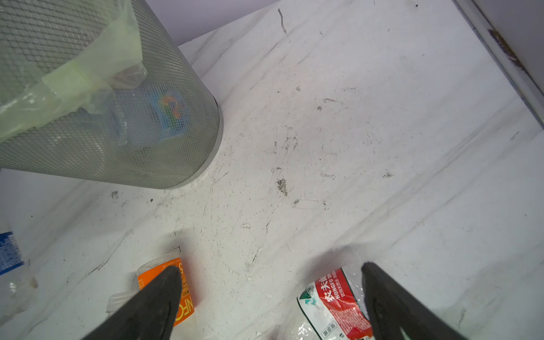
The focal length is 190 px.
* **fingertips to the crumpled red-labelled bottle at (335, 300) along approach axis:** 6 cm
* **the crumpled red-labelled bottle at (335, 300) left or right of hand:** Right
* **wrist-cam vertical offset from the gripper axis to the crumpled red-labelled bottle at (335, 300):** Down 13 cm
